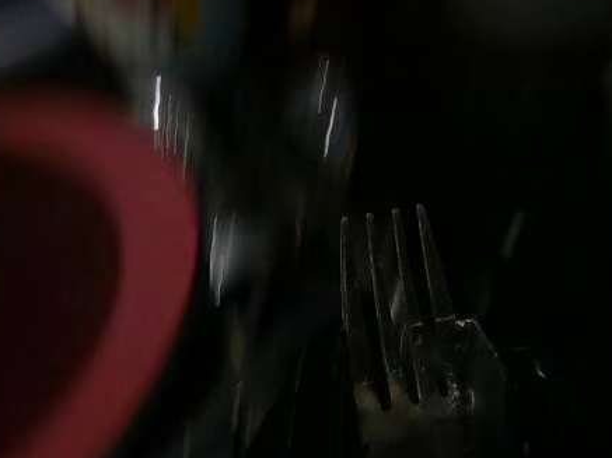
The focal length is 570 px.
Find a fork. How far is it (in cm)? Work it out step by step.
Pixel: (426, 370)
Edges: (358, 418), (503, 394)
Apparent size = sqrt((503 - 358)^2 + (418 - 394)^2) = 147 px
True size: about 2.1 cm
Distance from the camera = focal length * true size / apparent size = 570 * 2.1 / 147 = 8.1 cm
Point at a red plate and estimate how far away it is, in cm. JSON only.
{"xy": [80, 318], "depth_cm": 17.8}
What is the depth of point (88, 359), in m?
0.166
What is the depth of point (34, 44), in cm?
27.8
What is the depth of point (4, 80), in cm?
27.3
